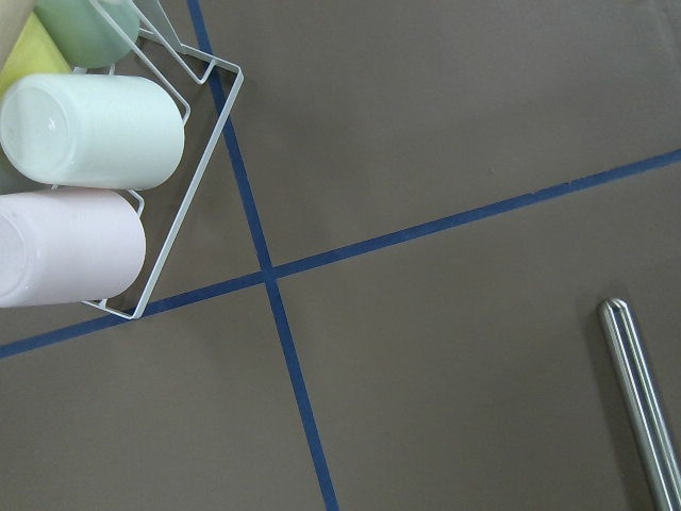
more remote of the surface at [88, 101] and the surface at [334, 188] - the surface at [334, 188]
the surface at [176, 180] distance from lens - 16.3 inches
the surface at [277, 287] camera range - 16.1 inches
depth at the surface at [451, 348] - 16.0 inches
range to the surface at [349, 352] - 15.9 inches
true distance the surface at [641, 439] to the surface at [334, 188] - 12.5 inches
